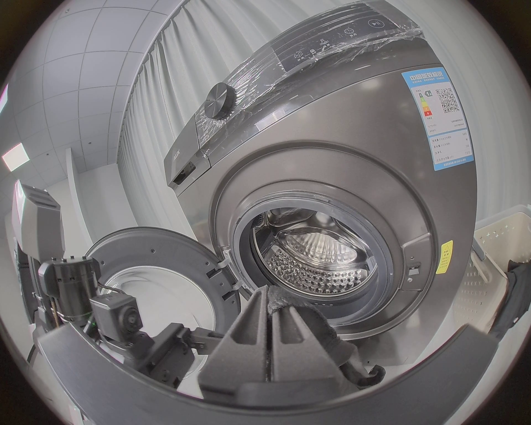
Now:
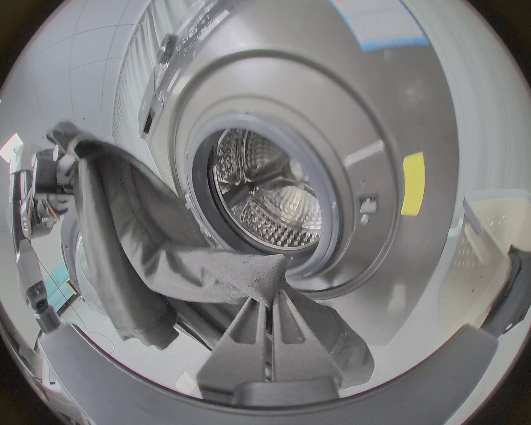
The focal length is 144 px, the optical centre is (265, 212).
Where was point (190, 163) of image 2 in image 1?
[240, 227]
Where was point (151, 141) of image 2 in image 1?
[183, 193]
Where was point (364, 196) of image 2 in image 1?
[411, 266]
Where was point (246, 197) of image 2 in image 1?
[271, 242]
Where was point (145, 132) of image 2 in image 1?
[175, 182]
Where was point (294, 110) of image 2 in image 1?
[369, 204]
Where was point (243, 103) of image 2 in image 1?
[319, 188]
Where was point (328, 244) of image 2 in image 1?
[379, 297]
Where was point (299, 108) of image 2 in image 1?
[374, 203]
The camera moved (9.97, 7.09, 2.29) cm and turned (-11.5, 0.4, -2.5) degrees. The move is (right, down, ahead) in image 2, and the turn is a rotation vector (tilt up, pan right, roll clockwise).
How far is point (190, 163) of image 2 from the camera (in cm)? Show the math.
Match in image 1: (240, 227)
Lens distortion: too large to triangulate
Depth: about 26.4 cm
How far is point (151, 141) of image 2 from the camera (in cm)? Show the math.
Match in image 1: (183, 193)
Lens distortion: too large to triangulate
Depth: about 31.1 cm
